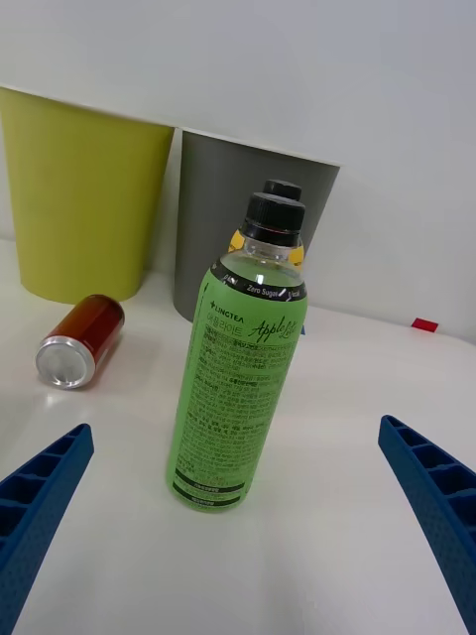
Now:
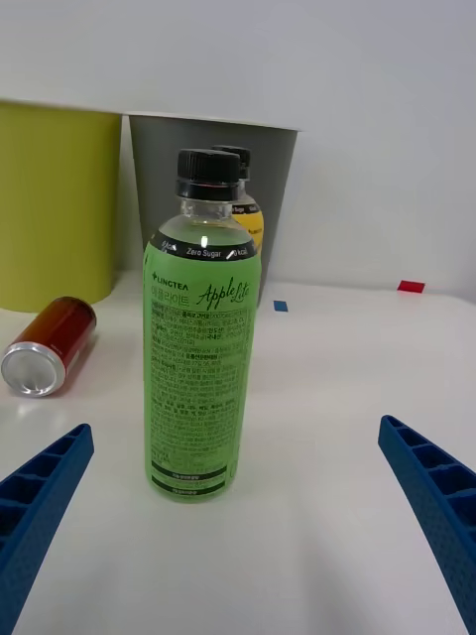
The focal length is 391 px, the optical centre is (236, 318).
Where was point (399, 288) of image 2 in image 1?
[413, 325]
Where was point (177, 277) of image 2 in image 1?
[234, 309]
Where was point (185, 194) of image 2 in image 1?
[251, 235]
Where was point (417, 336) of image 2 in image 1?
[427, 376]
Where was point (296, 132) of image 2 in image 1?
[338, 167]
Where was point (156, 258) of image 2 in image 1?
[215, 288]
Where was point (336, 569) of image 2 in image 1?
[336, 593]
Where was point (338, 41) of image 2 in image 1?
[388, 84]
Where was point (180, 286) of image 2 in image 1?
[237, 318]
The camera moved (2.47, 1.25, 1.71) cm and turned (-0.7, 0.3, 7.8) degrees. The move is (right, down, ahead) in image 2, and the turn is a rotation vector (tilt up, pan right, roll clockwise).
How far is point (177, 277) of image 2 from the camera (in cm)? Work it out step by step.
In image 1: (234, 309)
Lens distortion: small
With the camera's turn undone = (234, 309) rotated by (0.7, -0.3, -7.8) degrees = (230, 305)
Disparity in x = 230 - 177 = 53 px
Pixels from centre = 230 - 236 = -6 px
Depth = (focal length * move right - pixels from centre * move ahead) / disparity = (391 * 2.47 - (-6) * 1.71) / 53 = (965.77 - (-10.26)) / 53 = 976.03 / 53 = 18.4 cm
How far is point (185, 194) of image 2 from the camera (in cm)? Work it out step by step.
In image 1: (251, 235)
Lens distortion: small
With the camera's turn undone = (251, 235) rotated by (0.7, -0.3, -7.8) degrees = (237, 229)
Disparity in x = 237 - 185 = 52 px
Pixels from centre = 237 - 236 = 1 px
Depth = (focal length * move right - pixels from centre * move ahead) / disparity = (391 * 2.47 - 1 * 1.71) / 52 = (965.77 - 1.71) / 52 = 964.06 / 52 = 18.5 cm
